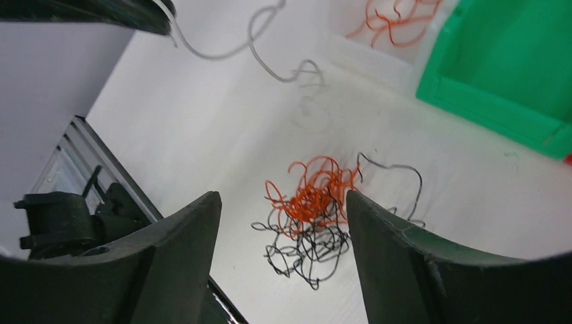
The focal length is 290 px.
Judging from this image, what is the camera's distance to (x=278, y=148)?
0.363m

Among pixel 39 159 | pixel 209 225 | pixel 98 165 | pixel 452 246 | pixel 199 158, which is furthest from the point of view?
pixel 39 159

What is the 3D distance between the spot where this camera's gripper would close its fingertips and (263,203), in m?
0.214

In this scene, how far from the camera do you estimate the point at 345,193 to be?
312mm

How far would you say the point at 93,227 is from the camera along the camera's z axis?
354mm

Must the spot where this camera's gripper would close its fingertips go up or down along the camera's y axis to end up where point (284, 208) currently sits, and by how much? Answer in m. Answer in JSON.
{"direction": "down", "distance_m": 0.035}

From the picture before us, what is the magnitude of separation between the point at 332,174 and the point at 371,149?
5.0cm

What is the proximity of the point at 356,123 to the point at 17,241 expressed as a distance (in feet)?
1.269

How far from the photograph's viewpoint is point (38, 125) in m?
0.554

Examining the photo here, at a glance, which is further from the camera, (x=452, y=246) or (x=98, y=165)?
(x=98, y=165)

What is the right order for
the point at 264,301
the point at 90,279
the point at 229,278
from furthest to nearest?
the point at 229,278, the point at 264,301, the point at 90,279

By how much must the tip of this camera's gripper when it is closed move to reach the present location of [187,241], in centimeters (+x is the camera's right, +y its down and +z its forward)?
(-3.2, 1.0, -5.0)

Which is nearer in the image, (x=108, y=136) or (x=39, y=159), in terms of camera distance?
(x=108, y=136)

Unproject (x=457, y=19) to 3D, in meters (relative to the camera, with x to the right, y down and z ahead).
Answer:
(0.133, -0.110, 0.222)

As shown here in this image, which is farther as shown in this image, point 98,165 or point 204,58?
point 98,165

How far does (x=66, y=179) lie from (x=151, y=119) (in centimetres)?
24.0

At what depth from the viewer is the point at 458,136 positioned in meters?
0.279

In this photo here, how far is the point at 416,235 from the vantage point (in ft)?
0.287

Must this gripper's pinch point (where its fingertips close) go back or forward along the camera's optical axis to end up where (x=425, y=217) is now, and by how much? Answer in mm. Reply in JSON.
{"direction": "forward", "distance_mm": 129}

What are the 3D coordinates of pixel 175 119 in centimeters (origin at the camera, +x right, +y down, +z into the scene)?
(-17.1, -6.9, 45.5)

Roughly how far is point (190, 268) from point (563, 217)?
0.292m

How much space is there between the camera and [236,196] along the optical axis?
1.244 feet

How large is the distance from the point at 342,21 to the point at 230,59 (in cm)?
16.8

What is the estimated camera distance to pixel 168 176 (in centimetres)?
44.0

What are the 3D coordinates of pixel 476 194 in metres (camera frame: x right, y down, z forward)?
(0.175, 0.028, 0.264)

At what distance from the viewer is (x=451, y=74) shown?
11.34 inches

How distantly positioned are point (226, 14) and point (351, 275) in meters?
0.406
